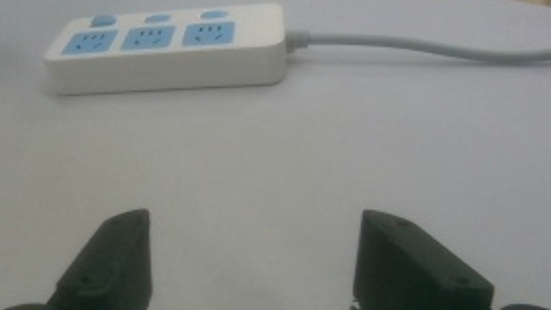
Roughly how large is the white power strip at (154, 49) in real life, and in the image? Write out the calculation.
Real size ≈ 16.0 cm
Edges: (45, 56), (284, 42)
Apparent size = √((284 − 45)² + (56 − 42)²) = 239 px
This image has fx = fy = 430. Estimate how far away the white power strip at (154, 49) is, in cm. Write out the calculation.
Distance from the camera = focal length × real size ÷ apparent size = 430 × 16.0 ÷ 239 = 28.8 cm
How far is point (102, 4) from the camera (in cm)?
41.2
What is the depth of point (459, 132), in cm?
24.1
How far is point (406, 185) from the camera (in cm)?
21.6
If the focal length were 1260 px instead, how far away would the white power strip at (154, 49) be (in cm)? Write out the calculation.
Distance from the camera = focal length × real size ÷ apparent size = 1260 × 16.0 ÷ 239 = 84.4 cm
